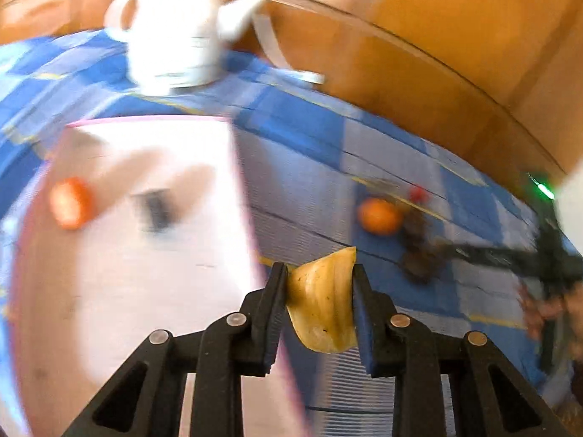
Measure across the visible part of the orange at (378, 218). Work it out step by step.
Physical size ≈ 3.9 cm
Edge pixels: (373, 233), (386, 200)
Size in the image = √((386 − 373)² + (233 − 200)²) = 35 px
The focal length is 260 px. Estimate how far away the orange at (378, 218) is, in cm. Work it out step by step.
Depth = focal length × physical size ÷ size in the image = 260 × 3.9 ÷ 35 = 29.0 cm
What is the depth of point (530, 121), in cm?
44.5
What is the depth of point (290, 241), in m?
0.233
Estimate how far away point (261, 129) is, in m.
0.319
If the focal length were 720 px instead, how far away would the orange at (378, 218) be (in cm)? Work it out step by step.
Depth = focal length × physical size ÷ size in the image = 720 × 3.9 ÷ 35 = 80.2 cm
